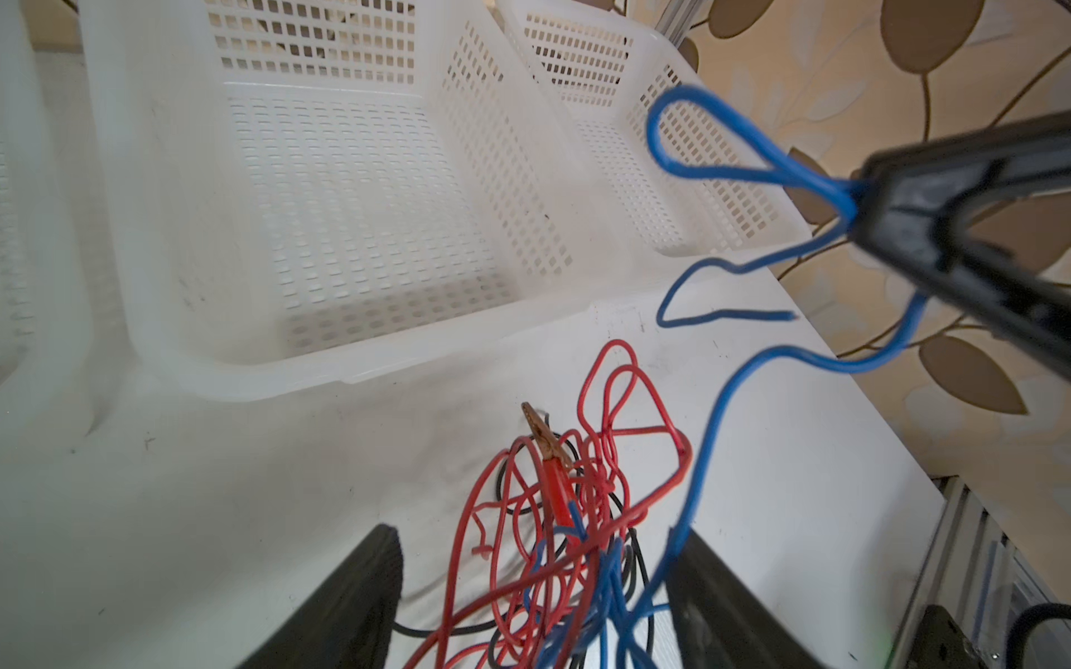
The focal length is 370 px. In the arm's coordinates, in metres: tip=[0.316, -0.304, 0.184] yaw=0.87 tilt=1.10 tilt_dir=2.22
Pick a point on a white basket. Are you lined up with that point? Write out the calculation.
White basket: pixel (358, 205)
Where the gripper would land, going straight down: (421, 581)
Gap right in the image: about -0.094 m
Gap up in the image: about 0.253 m
Image right, in the arm's axes = (cos(yaw), sin(yaw)) = (cos(0.87), sin(0.87)) = (0.645, 0.764)
Image up, in the arm's axes = (-sin(yaw), cos(yaw)) = (-0.764, 0.645)
Move = gap right * image right + gap up * image up = -0.094 * (0.645, 0.764) + 0.253 * (-0.764, 0.645) = (-0.254, 0.091) m
New position = tip + move = (0.316, -0.304) + (-0.254, 0.091) = (0.062, -0.213) m
Distance to move = sqrt((-0.254)^2 + 0.091^2) = 0.270 m
Lined up (within 0.02 m)? 0.270 >= 0.02, so no
